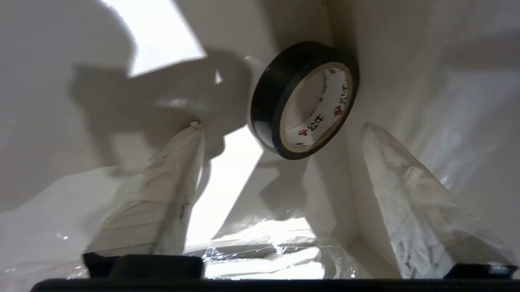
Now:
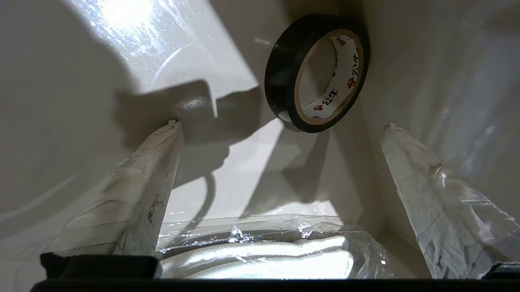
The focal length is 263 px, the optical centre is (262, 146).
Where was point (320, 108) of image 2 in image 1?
[304, 133]
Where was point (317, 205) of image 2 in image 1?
[292, 222]
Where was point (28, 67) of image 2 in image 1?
out of view
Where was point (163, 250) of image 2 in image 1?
hidden
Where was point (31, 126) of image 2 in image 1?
out of view
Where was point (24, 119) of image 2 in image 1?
out of view
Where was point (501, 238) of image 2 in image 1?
on the gripper
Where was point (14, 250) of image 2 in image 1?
out of view
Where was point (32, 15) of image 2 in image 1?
out of view
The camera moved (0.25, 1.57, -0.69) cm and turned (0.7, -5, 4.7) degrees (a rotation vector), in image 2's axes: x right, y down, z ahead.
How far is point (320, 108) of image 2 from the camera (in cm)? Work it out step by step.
Match in image 1: (304, 133)
Lens distortion: small
Corrected for the turn = (304, 133) rotated by (-0.7, 5, -4.7) degrees = (327, 132)
Shift in y = 132 − 108 = 24 px
Pixels from centre = 132 − 146 = -14 px
Depth = (focal length × move down − pixels from centre × move ahead) / shift = (263 × 1.57 − (-14) × (-0.69)) / 24 = (412.91 − 9.66) / 24 = 403.25 / 24 = 16.8 cm
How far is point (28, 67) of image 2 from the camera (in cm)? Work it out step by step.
Match in image 1: out of view, so can't triangulate
Depth ≈ 9.0 cm
